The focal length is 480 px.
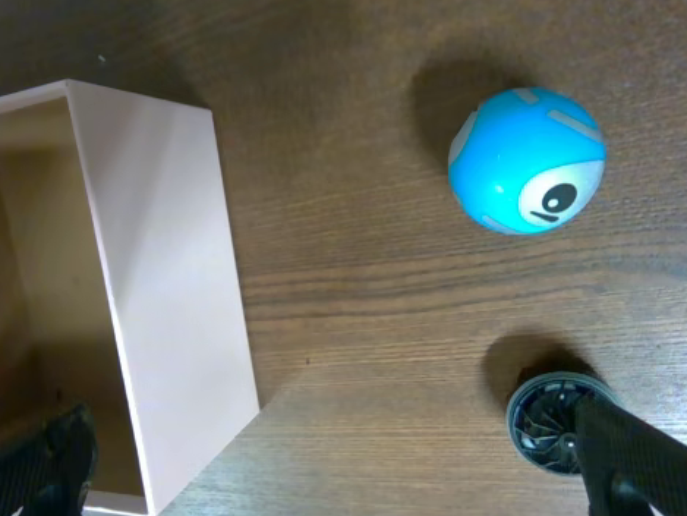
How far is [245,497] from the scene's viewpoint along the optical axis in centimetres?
31.3

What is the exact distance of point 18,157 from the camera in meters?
0.32

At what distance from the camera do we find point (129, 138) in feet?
0.67

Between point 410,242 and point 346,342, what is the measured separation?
0.07 m

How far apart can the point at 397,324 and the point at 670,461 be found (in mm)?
193

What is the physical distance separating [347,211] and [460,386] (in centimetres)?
11.2

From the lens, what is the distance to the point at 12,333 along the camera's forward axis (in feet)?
1.07

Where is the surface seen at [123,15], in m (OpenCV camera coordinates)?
(-0.134, -0.148, 0.280)

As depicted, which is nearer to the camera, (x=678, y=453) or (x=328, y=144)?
(x=678, y=453)

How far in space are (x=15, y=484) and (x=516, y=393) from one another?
0.689 feet

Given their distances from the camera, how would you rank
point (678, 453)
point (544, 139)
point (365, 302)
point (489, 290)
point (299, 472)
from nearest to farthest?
1. point (678, 453)
2. point (544, 139)
3. point (489, 290)
4. point (365, 302)
5. point (299, 472)

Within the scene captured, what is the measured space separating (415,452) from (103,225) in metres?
0.20

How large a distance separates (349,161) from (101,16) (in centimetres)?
18.3

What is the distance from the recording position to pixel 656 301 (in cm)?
22.5

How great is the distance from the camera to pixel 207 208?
0.26 meters

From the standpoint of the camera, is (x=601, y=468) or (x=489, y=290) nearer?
(x=601, y=468)

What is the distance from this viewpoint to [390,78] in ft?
0.80

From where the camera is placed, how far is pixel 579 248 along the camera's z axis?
23.1 cm

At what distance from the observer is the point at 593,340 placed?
236 millimetres

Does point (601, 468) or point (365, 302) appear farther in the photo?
point (365, 302)

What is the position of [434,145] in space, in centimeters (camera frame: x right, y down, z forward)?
(4.6, -5.7, 24.2)

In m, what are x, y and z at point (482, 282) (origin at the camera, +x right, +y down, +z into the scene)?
(0.071, 0.012, 0.247)

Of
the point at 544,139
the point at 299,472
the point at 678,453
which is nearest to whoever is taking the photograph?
the point at 678,453
